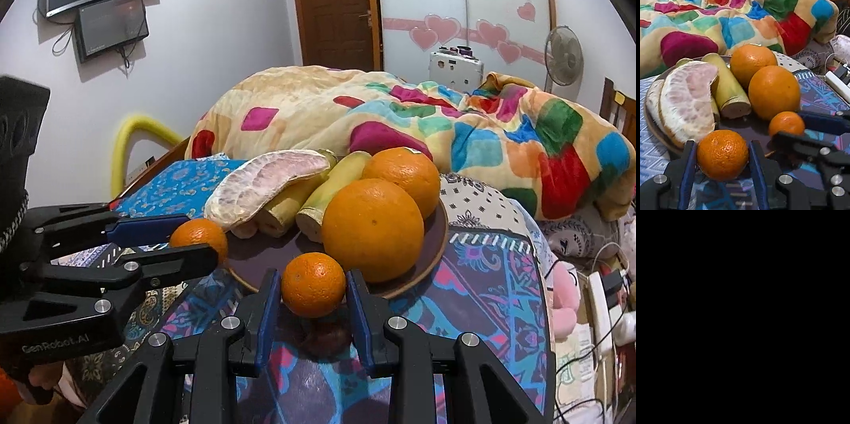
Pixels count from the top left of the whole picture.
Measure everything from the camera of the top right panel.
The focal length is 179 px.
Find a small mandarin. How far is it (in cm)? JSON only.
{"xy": [722, 156], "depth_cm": 10.8}
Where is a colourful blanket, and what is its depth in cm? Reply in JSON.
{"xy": [665, 35], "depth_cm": 40.3}
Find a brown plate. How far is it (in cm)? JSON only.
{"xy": [743, 123], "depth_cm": 20.4}
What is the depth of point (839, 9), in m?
0.92
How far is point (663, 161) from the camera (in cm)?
16.9
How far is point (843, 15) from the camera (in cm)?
85.5
